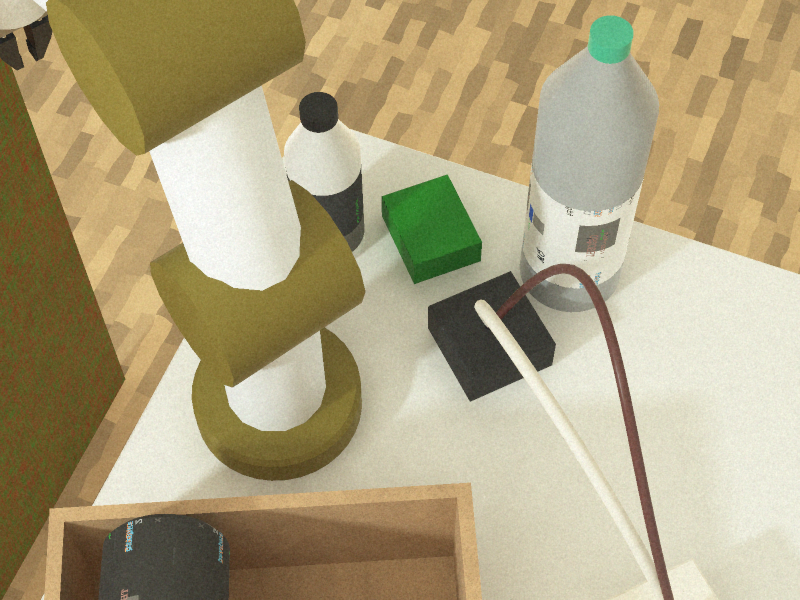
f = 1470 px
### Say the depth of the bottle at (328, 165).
Around 116.2 centimeters.

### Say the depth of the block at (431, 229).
Around 126.4 centimeters.

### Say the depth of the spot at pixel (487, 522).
Around 116.2 centimeters.

